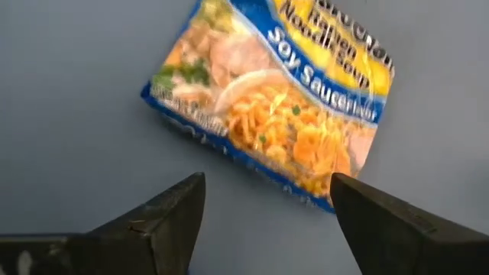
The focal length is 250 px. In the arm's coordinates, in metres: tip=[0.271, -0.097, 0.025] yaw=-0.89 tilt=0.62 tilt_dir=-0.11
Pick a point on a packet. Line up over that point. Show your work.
Packet: pixel (270, 82)
Going straight down, the gripper lands at: (240, 178)
Error right in the picture ≈ 0.004 m
Error up in the picture ≈ 0.046 m
Picture right, in the arm's axes = (cos(yaw), sin(yaw)) = (cos(-0.89), sin(-0.89)) = (0.629, -0.777)
Picture up, in the arm's axes = (-sin(yaw), cos(yaw)) = (0.777, 0.629)
Move = error right * picture right + error up * picture up = 0.004 * (0.629, -0.777) + 0.046 * (0.777, 0.629) = (0.038, 0.026) m
New position = tip + move = (0.271, -0.097) + (0.038, 0.026) = (0.309, -0.071) m
Distance to move = sqrt(0.038^2 + 0.026^2) = 0.046 m
Lined up to begin with (within 0.02 m)? 0.046 >= 0.02, so no
